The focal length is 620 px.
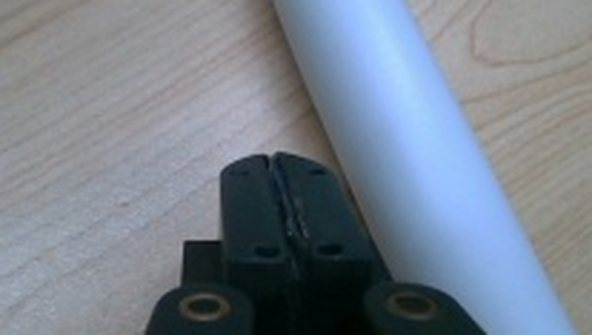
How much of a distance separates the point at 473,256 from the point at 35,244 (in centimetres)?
8.0

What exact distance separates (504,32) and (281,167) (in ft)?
0.260

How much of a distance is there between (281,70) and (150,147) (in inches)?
1.33

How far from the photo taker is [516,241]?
0.382ft

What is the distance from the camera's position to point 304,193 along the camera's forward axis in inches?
3.55

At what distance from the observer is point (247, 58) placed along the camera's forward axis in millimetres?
136

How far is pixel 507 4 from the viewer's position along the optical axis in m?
0.156

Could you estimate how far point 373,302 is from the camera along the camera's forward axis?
0.245ft

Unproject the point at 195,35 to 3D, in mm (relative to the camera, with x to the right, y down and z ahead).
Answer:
(-22, -29, 135)

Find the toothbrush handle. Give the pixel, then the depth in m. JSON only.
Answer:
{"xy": [401, 115], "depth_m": 0.117}

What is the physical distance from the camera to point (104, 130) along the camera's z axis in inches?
4.88

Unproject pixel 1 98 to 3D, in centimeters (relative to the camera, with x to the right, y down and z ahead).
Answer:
(-6.1, -1.4, 12.1)

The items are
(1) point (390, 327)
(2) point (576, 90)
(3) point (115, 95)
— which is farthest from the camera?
(2) point (576, 90)

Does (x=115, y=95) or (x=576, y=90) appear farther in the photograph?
(x=576, y=90)

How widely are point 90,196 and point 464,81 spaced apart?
3.41 inches

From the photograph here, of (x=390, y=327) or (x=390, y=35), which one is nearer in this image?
(x=390, y=327)

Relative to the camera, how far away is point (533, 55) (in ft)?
0.502

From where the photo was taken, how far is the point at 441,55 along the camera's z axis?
14.8 cm
